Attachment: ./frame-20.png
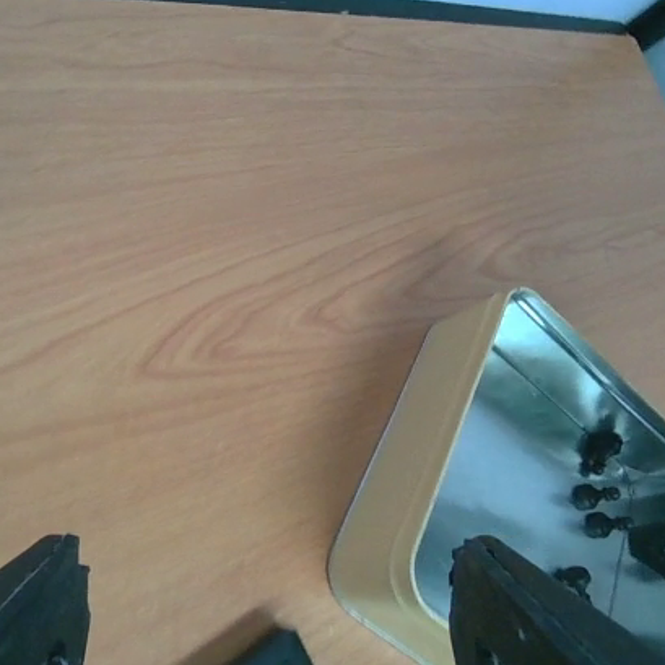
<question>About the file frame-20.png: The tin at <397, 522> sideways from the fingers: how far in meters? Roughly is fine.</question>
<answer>right by 0.05 m</answer>
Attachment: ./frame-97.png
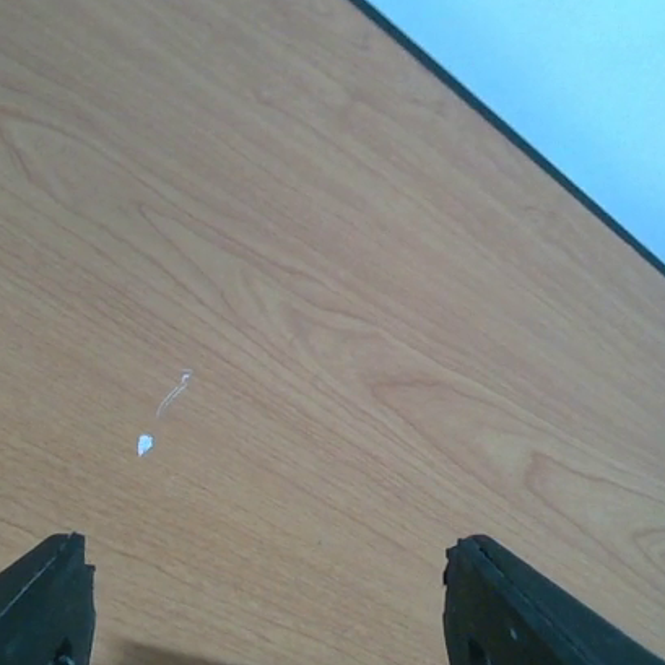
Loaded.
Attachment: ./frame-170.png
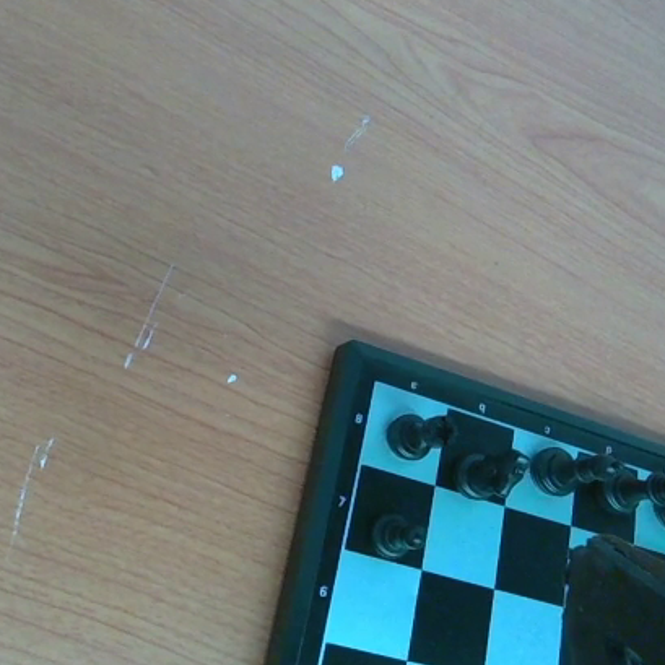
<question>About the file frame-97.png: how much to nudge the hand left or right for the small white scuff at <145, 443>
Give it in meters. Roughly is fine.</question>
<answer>left by 0.05 m</answer>
